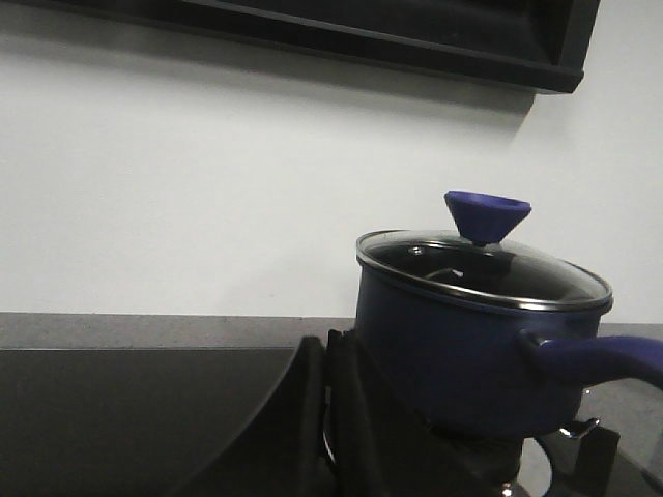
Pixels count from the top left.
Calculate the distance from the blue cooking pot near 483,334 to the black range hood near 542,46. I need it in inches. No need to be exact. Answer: 16 inches
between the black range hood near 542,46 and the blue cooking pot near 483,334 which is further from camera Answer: the black range hood
